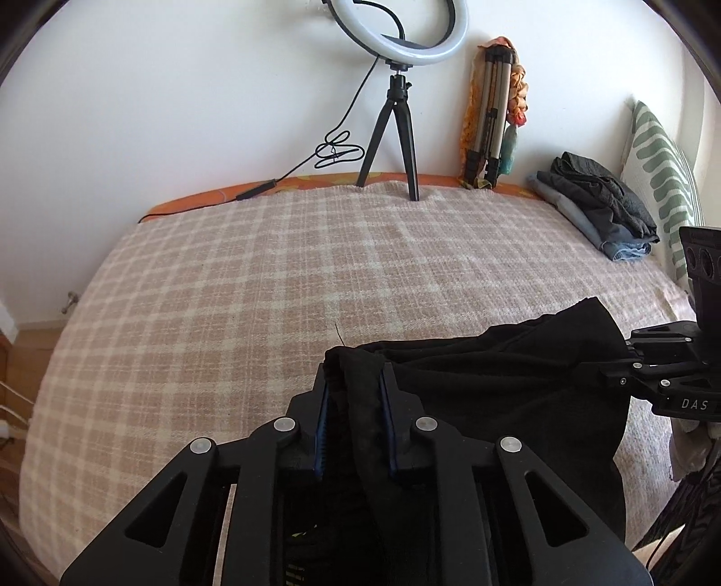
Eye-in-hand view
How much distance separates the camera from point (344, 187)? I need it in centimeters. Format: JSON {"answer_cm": 40.1}
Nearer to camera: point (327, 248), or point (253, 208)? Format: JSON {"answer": "point (327, 248)"}
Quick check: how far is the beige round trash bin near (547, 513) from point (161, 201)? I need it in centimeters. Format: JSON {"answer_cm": null}
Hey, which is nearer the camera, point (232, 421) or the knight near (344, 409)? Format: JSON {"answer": null}
